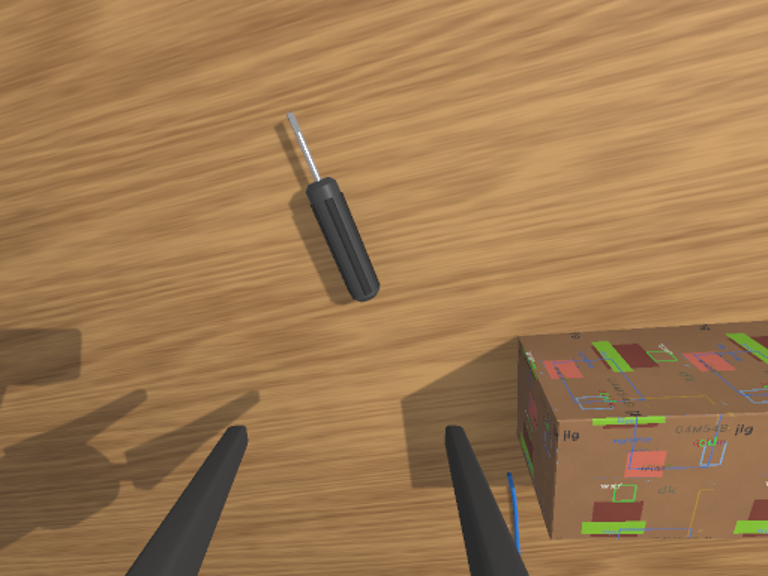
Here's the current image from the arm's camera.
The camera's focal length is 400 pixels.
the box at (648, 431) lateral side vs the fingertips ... right
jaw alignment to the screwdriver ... left by 0.4 inches and up by 1.9 inches
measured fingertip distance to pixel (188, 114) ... 7.5 inches
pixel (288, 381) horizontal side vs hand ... left
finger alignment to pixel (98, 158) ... left by 6.0 inches and up by 3.2 inches
